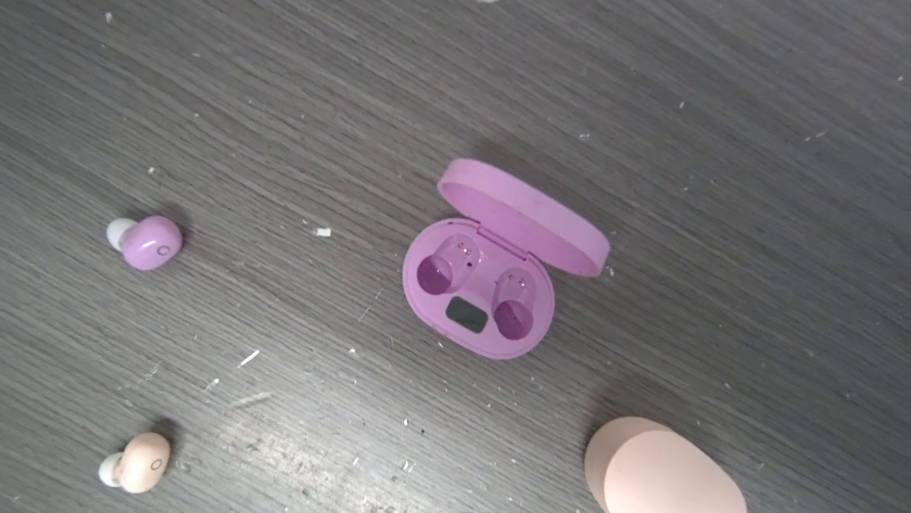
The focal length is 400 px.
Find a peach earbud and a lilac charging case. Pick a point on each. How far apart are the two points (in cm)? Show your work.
Peach earbud: pixel (130, 469), depth ≈ 15.4 cm
Lilac charging case: pixel (477, 282), depth ≈ 15.0 cm
Difference across the image ≈ 14.8 cm
Depth difference = 15.4 − 15.0 = 0.4 cm
Distance = √(difference across the image² + depth difference²) = √(14.8² + 0.4²) = 14.8 cm
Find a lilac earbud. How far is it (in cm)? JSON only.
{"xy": [149, 242], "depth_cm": 15.2}
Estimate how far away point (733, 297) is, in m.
0.17
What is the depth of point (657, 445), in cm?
14.8
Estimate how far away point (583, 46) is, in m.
0.17
